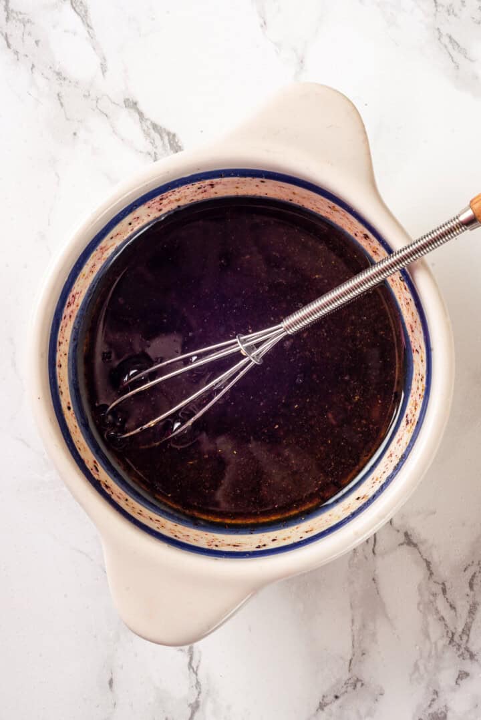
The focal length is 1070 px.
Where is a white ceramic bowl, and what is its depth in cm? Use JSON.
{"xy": [164, 542], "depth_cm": 32.2}
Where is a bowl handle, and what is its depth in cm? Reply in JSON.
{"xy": [169, 588], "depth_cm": 31.2}
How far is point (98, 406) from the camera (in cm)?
35.1
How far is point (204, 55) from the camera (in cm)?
36.5
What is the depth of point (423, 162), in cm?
36.2
